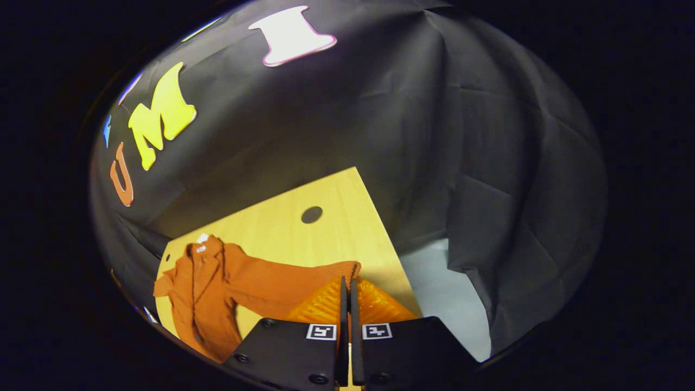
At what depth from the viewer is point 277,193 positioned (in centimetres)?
50.9

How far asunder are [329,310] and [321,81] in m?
0.46

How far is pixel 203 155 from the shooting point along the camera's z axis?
1.124ft

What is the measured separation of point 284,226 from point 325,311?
339 millimetres

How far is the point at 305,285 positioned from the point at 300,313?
193 mm

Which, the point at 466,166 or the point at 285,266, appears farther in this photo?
the point at 466,166

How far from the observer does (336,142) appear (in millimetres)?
439

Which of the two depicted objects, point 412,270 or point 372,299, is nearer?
point 372,299

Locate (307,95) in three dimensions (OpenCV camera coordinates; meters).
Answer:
(-0.096, -0.280, 0.334)

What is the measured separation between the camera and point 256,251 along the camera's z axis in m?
0.35

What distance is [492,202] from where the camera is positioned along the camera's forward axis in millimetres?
454

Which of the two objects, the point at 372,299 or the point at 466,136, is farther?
the point at 466,136

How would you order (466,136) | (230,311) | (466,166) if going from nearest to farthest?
(230,311) → (466,136) → (466,166)

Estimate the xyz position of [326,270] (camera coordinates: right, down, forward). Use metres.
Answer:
(-0.035, 0.126, 0.257)

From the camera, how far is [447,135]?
18.09 inches

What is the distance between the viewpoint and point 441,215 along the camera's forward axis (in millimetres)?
691

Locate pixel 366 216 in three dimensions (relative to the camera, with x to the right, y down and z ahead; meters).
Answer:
(0.035, 0.037, 0.344)

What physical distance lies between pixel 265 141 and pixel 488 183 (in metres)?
0.69

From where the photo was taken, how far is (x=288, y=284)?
0.26m

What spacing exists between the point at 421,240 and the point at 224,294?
824 millimetres

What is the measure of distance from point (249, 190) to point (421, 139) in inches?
21.72

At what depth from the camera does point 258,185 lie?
0.47 metres

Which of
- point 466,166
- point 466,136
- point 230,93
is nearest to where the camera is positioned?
point 230,93
